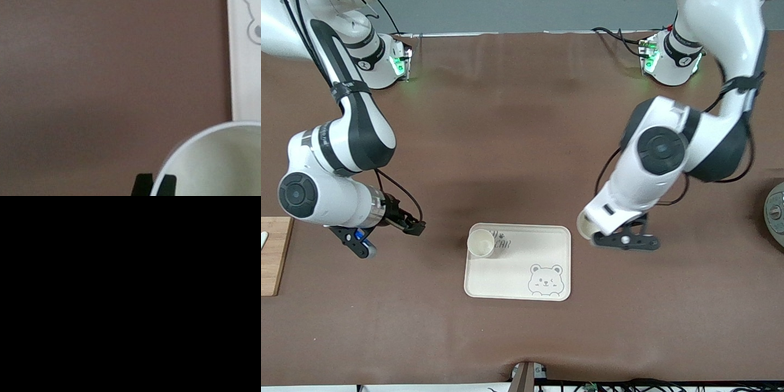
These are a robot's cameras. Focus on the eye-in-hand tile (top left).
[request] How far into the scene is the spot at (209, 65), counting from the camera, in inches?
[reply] Roughly 15.6in.
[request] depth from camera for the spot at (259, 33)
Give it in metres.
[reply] About 0.379m.
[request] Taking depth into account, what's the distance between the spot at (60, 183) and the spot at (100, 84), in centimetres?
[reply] That's roughly 13.3cm.
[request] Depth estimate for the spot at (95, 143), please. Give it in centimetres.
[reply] Looks like 43.0cm.
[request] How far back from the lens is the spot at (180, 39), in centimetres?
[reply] It's 39.5cm away.
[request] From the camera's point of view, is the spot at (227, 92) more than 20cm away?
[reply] Yes
